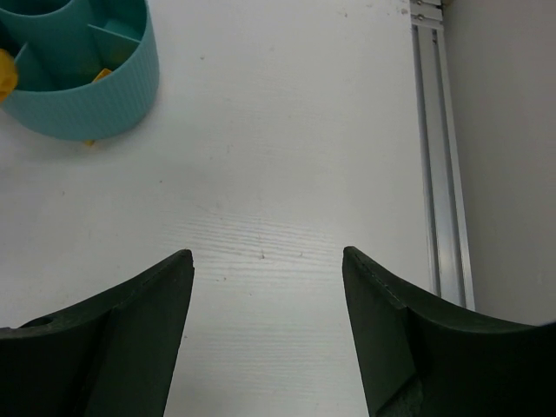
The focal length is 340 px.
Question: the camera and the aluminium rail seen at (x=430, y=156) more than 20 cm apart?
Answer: yes

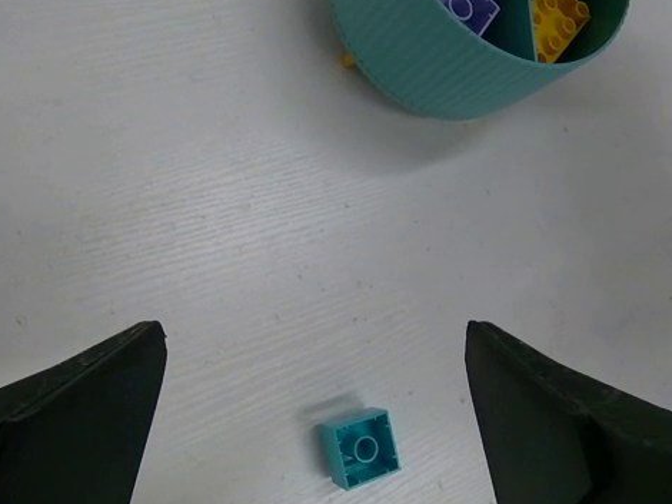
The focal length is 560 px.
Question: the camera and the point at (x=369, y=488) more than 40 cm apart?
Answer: no

